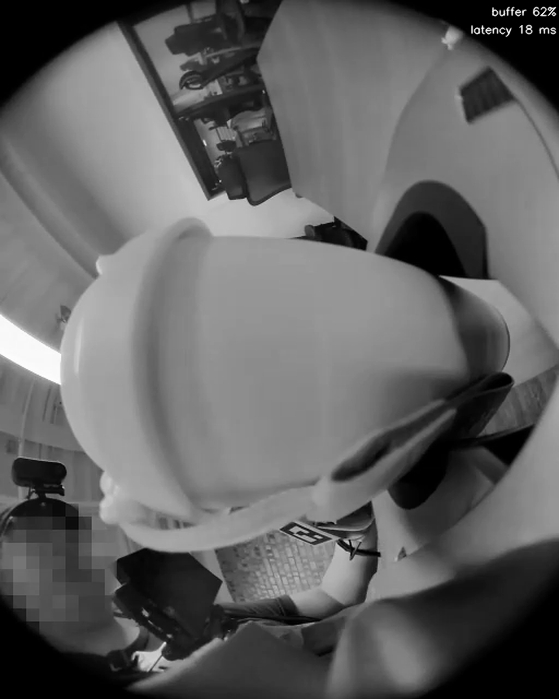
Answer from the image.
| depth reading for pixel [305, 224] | 1.6 m |
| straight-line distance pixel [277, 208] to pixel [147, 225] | 1.4 m |
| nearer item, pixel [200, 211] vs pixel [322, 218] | Pixel [200, 211] |
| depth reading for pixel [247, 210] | 1.3 m |
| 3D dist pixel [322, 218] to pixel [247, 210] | 0.9 m |
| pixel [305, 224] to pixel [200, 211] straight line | 1.1 m |
